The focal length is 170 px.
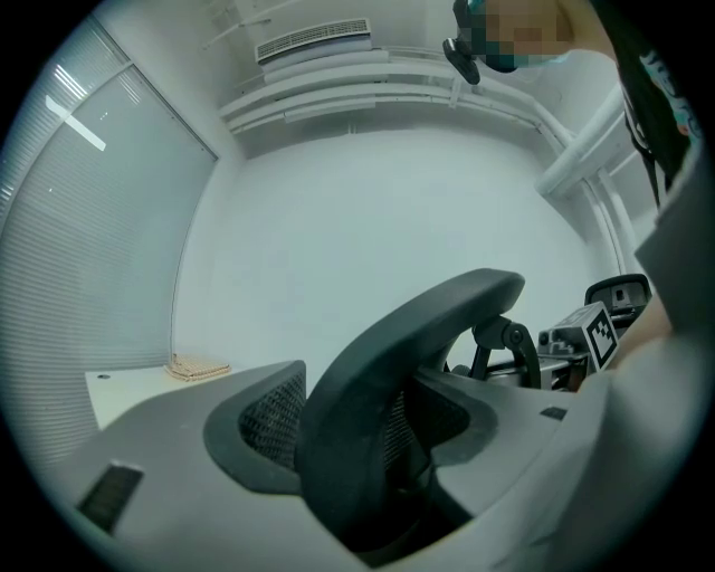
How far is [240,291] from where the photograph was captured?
39.60 inches

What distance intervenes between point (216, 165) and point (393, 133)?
1.512m

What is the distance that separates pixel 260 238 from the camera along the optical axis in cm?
106.8

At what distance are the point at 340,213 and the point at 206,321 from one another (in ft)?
4.077

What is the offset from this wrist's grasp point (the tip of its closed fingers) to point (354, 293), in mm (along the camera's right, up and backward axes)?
(-16, 3, -794)

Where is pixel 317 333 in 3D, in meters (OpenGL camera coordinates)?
(-0.209, -0.271, -0.887)

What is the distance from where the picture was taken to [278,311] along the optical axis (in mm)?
942

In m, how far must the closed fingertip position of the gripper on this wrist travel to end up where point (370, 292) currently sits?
0.787

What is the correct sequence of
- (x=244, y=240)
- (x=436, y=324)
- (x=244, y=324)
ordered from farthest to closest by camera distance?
(x=244, y=240) > (x=244, y=324) > (x=436, y=324)

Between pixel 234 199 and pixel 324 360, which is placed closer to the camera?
pixel 324 360

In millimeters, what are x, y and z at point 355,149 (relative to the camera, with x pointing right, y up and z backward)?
(-2, 1075, -1133)

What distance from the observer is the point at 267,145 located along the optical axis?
131.6cm

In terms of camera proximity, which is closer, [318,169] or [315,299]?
[315,299]

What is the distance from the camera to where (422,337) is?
77mm

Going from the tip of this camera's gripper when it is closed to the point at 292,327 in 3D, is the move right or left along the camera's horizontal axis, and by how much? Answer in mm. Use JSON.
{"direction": "left", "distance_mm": 372}

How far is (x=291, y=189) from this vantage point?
3.692ft

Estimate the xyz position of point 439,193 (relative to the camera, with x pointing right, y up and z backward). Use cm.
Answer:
(54.5, 59.0, -96.0)

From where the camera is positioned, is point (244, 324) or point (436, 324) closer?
point (436, 324)

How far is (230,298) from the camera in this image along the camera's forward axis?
100.5 centimetres

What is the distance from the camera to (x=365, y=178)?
41.51 inches

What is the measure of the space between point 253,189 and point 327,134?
2.725 feet

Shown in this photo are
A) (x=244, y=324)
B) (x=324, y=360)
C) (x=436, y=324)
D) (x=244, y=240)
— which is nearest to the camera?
(x=436, y=324)

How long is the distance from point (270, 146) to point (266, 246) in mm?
1178

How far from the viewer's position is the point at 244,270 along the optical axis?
3.392ft

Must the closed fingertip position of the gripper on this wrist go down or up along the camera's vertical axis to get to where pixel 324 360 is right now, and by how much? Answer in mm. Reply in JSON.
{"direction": "down", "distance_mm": 357}

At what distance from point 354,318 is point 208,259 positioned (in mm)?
1184

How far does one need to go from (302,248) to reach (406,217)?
662 millimetres
